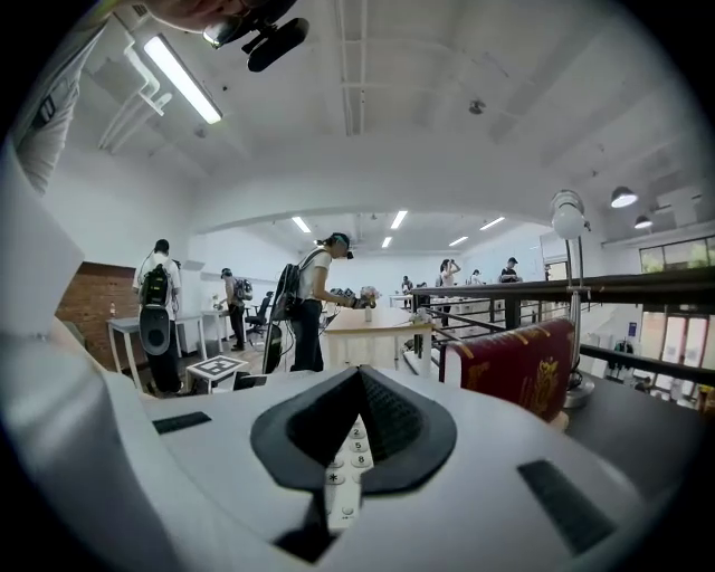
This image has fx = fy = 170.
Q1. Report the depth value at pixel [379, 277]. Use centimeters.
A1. 513.2 centimeters.

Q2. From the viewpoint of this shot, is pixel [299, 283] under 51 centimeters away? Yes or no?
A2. No.

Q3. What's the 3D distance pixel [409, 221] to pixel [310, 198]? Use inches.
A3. 136.7 inches.

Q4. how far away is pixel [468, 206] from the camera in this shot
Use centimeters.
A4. 214.8 centimeters.

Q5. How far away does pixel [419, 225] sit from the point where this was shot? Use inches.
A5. 187.8 inches.

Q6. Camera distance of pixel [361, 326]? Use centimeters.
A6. 122.1 centimeters.

